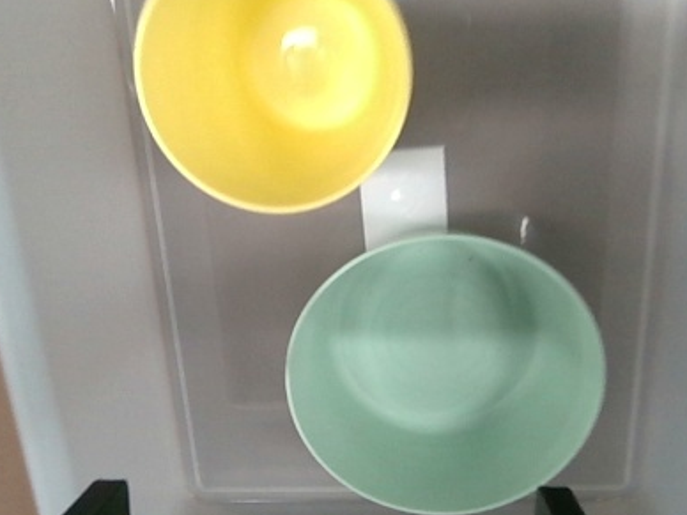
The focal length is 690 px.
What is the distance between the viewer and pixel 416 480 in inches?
11.72

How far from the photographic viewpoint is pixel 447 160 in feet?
0.917

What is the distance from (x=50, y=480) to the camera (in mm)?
229

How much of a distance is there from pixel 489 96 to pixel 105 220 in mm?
157

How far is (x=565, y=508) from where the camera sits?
0.134m

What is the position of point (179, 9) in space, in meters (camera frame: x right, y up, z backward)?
(-0.048, 0.073, -0.205)

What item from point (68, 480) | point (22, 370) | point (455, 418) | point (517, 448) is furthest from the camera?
point (455, 418)

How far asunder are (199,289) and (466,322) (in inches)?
4.69

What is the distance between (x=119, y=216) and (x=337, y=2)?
0.120 m

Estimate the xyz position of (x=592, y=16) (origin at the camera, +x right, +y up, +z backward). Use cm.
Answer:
(9.5, 9.2, -25.7)

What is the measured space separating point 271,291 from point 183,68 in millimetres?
114

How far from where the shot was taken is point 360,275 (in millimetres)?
298

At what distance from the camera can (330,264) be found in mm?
298

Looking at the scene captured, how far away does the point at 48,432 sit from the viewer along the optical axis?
8.92 inches

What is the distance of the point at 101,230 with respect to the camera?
0.264 meters

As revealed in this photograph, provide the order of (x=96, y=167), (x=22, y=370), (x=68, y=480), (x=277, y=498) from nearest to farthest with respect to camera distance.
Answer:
(x=22, y=370) < (x=68, y=480) < (x=96, y=167) < (x=277, y=498)

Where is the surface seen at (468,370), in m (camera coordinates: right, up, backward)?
(0.057, -0.051, -0.308)

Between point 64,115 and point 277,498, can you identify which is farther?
point 277,498

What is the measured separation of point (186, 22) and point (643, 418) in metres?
0.255

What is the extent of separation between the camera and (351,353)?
31.1 centimetres

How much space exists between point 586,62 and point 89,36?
0.188 m

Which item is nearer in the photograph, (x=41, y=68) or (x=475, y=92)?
(x=41, y=68)

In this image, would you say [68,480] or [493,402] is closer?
[68,480]
